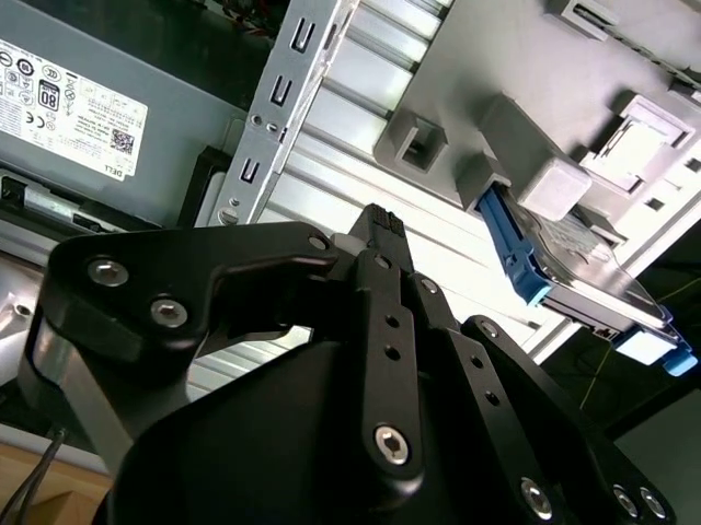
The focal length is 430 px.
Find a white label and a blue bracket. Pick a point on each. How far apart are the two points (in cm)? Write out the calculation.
White label: at (64, 114), depth ~ 19.6 cm
Blue bracket: at (515, 248), depth ~ 26.1 cm
Gap in the image plane ~ 23.8 cm
Depth gap = 26.1 - 19.6 = 6.5 cm
Straight-line distance = sqrt(gap in the image plane**2 + depth gap**2) = sqrt(23.8**2 + 6.5**2) = 24.7 cm
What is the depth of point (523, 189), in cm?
21.9
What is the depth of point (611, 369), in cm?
155.5
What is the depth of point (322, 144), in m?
0.359
